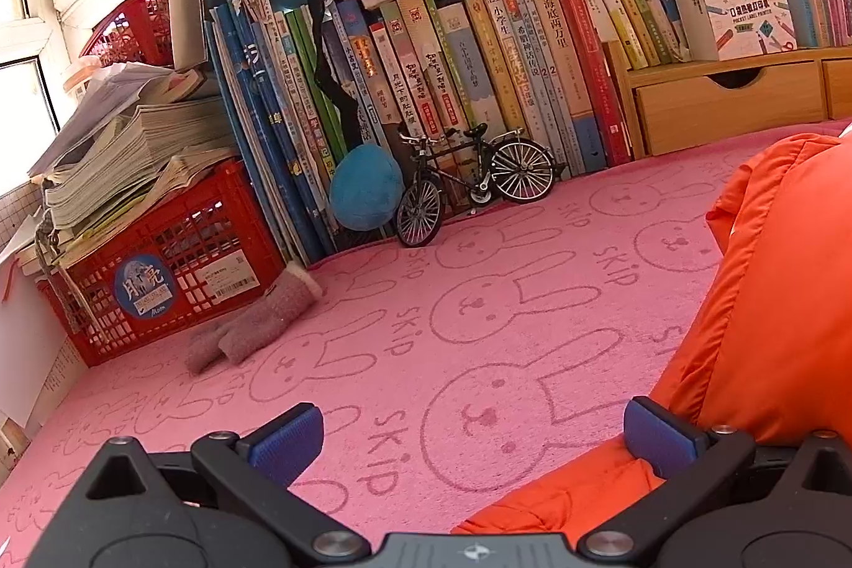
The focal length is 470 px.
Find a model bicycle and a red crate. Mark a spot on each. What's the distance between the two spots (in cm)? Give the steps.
Model bicycle: at (516, 169), depth ≈ 43.2 cm
Red crate: at (213, 220), depth ≈ 40.8 cm
Offset in the image plane ≈ 30.4 cm
Depth offset = 43.2 − 40.8 = 2.4 cm
Distance = √(offset in the image plane² + depth offset²) = √(30.4² + 2.4²) = 30.5 cm
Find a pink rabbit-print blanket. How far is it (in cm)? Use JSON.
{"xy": [469, 363], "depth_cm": 24.3}
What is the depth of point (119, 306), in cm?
44.4
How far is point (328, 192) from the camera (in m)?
0.428
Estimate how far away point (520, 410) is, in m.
0.201
